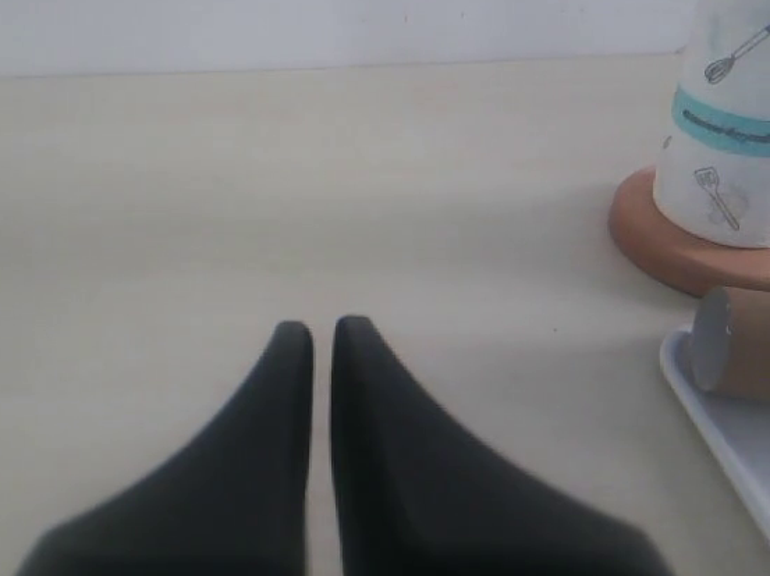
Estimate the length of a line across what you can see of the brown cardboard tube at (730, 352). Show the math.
True size ≈ 4.6 cm
Opposite edges: (730, 288), (730, 395)
Size in the image = 395 - 288 = 107 px
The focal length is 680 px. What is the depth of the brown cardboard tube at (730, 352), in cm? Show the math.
Depth = focal length × true size / size in the image = 680 × 4.6 / 107 = 29.2 cm
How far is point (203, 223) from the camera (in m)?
0.445
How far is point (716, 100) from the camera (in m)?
0.338
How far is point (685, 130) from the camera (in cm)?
36.0
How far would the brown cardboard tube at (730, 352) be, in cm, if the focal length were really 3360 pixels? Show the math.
Depth = focal length × true size / size in the image = 3360 × 4.6 / 107 = 144.4 cm
